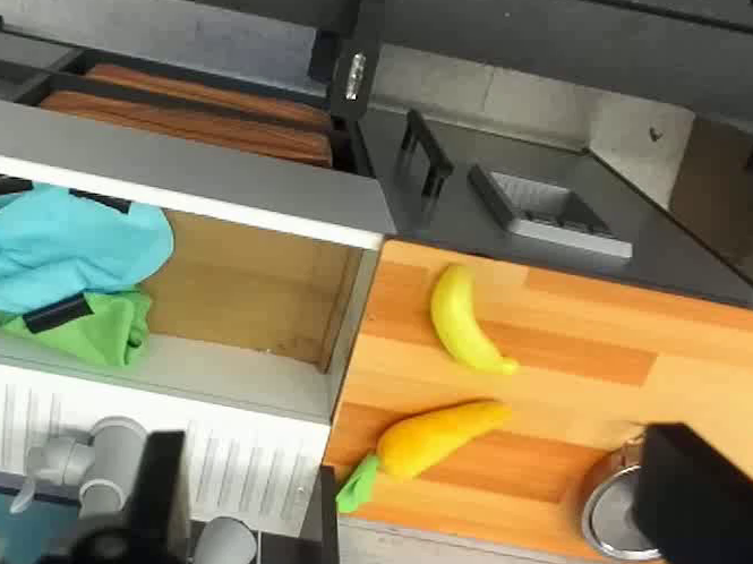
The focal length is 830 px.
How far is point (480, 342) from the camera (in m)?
0.635
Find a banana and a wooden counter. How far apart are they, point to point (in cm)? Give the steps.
Banana: pixel (460, 323), depth ≈ 62.7 cm
Wooden counter: pixel (729, 376), depth ≈ 65.1 cm
Gap across the image ≈ 22.0 cm
Depth gap = 65.1 - 62.7 = 2.4 cm
Distance = √(gap across the image² + depth gap²) = √(22.0² + 2.4²) = 22.1 cm
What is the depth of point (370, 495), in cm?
71.5
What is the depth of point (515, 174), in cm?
91.3
